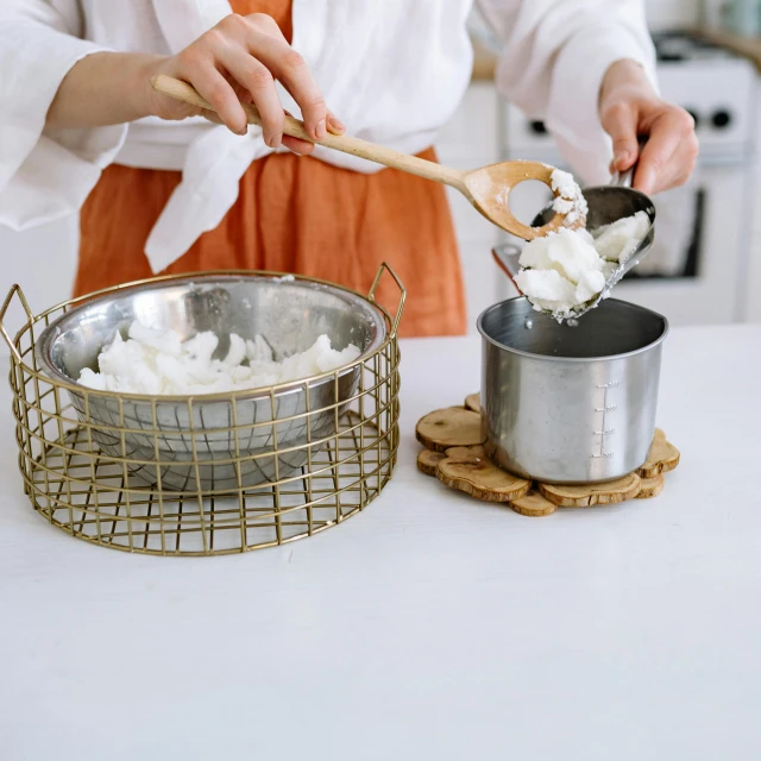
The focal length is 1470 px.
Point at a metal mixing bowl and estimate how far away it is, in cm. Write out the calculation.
Position in the image: (217, 420)
Opposite edges: (45, 372), (383, 341)
Size in pixels = √((383 − 45)² + (372 − 341)²) = 339 px
Physical size ≈ 21.3 cm
Depth = focal length × physical size / size in pixels = 1470 × 21.3 / 339 = 92.4 cm
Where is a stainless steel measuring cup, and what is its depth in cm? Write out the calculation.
Position in the image: (571, 390)
Opposite edges: (483, 407), (659, 373)
Size in pixels = √((659 − 483)² + (407 − 373)²) = 179 px
Physical size ≈ 11.2 cm
Depth = focal length × physical size / size in pixels = 1470 × 11.2 / 179 = 92.0 cm
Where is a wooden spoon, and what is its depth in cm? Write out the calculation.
Position in the image: (465, 182)
Opposite edges: (151, 82), (583, 221)
Size in pixels = √((583 − 151)² + (221 − 82)²) = 454 px
Physical size ≈ 30.7 cm
Depth = focal length × physical size / size in pixels = 1470 × 30.7 / 454 = 99.4 cm
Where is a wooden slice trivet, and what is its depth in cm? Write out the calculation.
Position in the image: (516, 491)
Opposite edges: (423, 451), (661, 491)
Size in pixels = √((661 − 423)² + (491 − 451)²) = 241 px
Physical size ≈ 15.6 cm
Depth = focal length × physical size / size in pixels = 1470 × 15.6 / 241 = 95.2 cm
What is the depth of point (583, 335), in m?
1.009
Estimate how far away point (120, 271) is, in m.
1.257
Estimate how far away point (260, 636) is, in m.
0.813
